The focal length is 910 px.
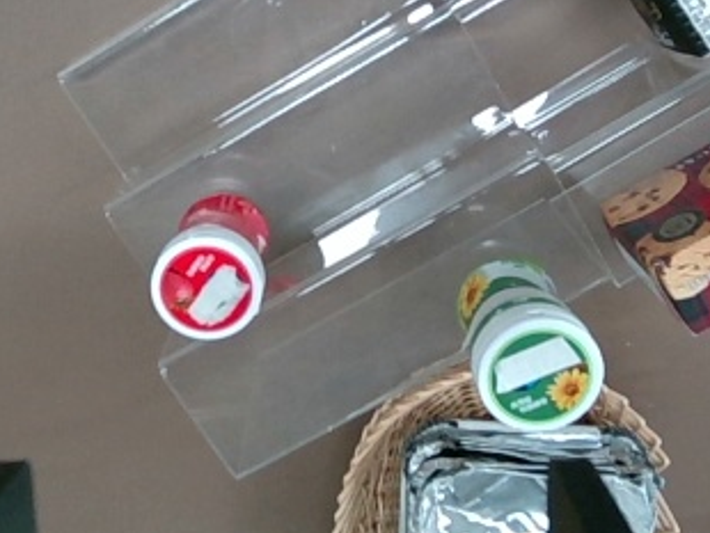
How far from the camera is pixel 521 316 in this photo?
359 millimetres

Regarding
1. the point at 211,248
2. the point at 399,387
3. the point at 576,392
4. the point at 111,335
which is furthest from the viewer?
the point at 111,335

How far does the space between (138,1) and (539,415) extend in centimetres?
35.2

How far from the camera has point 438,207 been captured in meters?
0.553

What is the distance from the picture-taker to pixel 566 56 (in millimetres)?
566

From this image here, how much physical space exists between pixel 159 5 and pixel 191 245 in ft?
0.694

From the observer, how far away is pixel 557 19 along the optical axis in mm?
558

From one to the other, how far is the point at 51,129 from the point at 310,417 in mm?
248

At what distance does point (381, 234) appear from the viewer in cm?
57.9

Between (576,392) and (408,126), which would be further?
(408,126)

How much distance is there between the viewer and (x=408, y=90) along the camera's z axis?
56.3 cm

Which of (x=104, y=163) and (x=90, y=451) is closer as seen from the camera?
(x=104, y=163)

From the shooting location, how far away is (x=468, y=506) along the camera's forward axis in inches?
22.99

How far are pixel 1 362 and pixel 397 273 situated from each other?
0.300 metres

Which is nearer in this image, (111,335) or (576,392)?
(576,392)

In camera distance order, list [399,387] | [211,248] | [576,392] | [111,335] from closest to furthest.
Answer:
[576,392]
[211,248]
[399,387]
[111,335]

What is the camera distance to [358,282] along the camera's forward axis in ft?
1.794

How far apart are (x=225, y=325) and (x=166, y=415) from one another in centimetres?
25.1

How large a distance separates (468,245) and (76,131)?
0.275 metres

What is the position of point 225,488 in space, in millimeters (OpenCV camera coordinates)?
(-92, 156, 669)

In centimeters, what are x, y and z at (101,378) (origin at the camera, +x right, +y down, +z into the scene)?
(-17.3, 7.6, 63.8)

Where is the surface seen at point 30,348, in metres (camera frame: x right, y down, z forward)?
(-0.220, 0.055, 0.629)

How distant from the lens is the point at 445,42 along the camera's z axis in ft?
1.821
